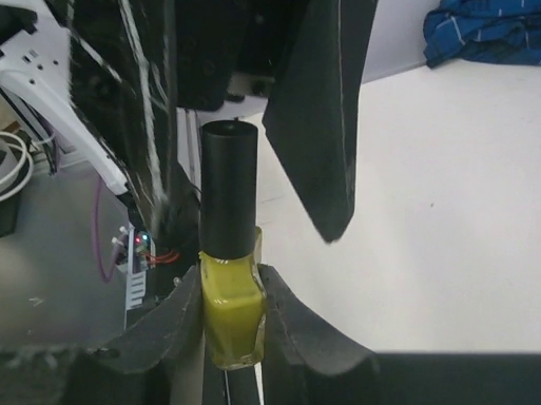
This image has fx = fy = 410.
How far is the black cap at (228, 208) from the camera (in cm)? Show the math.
True span ≈ 3.7 cm
Opposite edges: (228, 259), (230, 120)
Span in pixels = √((230 - 228)² + (259 - 120)²) = 139 px
Distance from the camera = focal length × true span / span in pixels = 410 × 3.7 / 139 = 10.9 cm
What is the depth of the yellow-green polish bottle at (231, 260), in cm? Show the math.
True span ≈ 7.0 cm
Opposite edges: (224, 122), (237, 367)
Span in pixels = √((237 - 224)² + (367 - 122)²) = 245 px
Distance from the camera = focal length × true span / span in pixels = 410 × 7.0 / 245 = 11.7 cm
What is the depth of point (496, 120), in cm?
60.3
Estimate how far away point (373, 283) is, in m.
0.502
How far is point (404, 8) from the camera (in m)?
0.713
